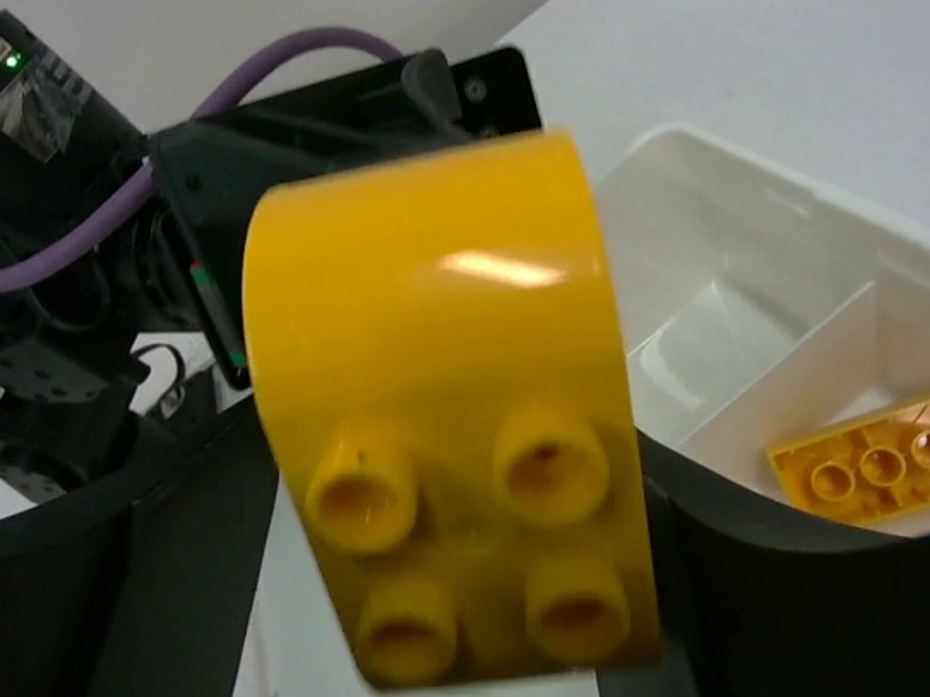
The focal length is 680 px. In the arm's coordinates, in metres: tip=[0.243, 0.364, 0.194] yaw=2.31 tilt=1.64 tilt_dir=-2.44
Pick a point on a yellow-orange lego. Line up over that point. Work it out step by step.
Yellow-orange lego: at (432, 336)
Going straight down, the gripper lands at: (659, 637)
Error right in the picture ~ 0.037 m (as if seen from straight overhead; perspective puts the point's pixel left of the landing spot)
Error up in the picture ~ -0.040 m (as if seen from straight overhead; perspective puts the point's pixel above the landing spot)
Picture right, in the arm's axes = (cos(yaw), sin(yaw)) = (cos(2.31), sin(2.31)) = (-0.674, 0.739)
Picture up, in the arm's axes = (-sin(yaw), cos(yaw)) = (-0.739, -0.674)
Move = error right * picture right + error up * picture up = 0.037 * (-0.674, 0.739) + (-0.040) * (-0.739, -0.674) = (0.005, 0.054) m
New position = tip + move = (0.243, 0.364) + (0.005, 0.054) = (0.248, 0.418) m
Distance to move = sqrt(0.005**2 + 0.054**2) = 0.054 m
Lined up before moving (within 0.02 m)? 0.054 >= 0.02, so no
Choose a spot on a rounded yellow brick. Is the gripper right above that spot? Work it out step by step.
Rounded yellow brick: at (578, 605)
Going straight down, the gripper lands at: (659, 637)
Error right in the picture ~ 0.039 m (as if seen from straight overhead; perspective puts the point's pixel left of the landing spot)
Error up in the picture ~ -0.060 m (as if seen from straight overhead; perspective puts the point's pixel above the landing spot)
Picture right, in the arm's axes = (cos(yaw), sin(yaw)) = (cos(2.31), sin(2.31)) = (-0.674, 0.739)
Picture up, in the arm's axes = (-sin(yaw), cos(yaw)) = (-0.739, -0.674)
Move = error right * picture right + error up * picture up = 0.039 * (-0.674, 0.739) + (-0.060) * (-0.739, -0.674) = (0.018, 0.069) m
New position = tip + move = (0.243, 0.364) + (0.018, 0.069) = (0.261, 0.433) m
Distance to move = sqrt(0.018**2 + 0.069**2) = 0.071 m
Lined up (within 0.02 m)? 0.071 >= 0.02, so no
